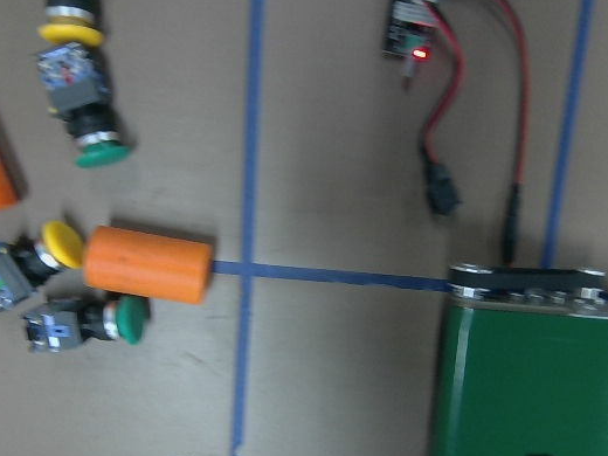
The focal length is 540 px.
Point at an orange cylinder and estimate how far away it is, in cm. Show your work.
Location: (132, 262)
Endpoints: (85, 254), (208, 276)
Size in pixels = √((208 − 85)² + (276 − 254)²) = 125 px
Real size ≈ 8.5 cm
Distance from the camera = focal length × real size ÷ size in pixels = 540 × 8.5 ÷ 125 = 36.7 cm
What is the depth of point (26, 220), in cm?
41.2
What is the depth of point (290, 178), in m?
0.414
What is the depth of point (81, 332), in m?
0.396
